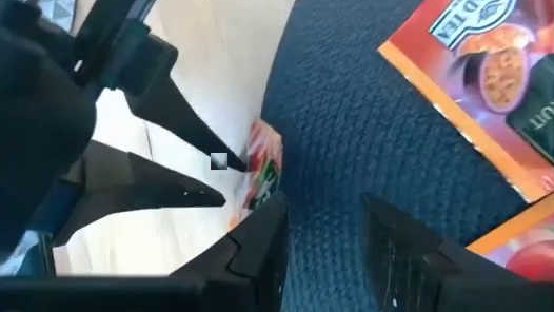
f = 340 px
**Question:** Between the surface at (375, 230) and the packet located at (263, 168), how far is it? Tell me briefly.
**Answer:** 90 millimeters or so.

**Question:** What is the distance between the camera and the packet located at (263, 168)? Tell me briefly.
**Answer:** Approximately 173 millimeters.

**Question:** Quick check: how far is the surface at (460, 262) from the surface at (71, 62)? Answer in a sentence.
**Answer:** I get 132 millimeters.

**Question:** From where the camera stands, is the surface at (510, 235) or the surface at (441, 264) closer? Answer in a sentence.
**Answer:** The nearer one is the surface at (441, 264).

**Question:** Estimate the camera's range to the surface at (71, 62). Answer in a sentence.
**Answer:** The camera is 121 millimeters from the surface at (71, 62).

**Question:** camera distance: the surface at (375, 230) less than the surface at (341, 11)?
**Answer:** yes

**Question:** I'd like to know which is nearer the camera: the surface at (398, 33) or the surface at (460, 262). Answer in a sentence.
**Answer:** The closer one is the surface at (460, 262).

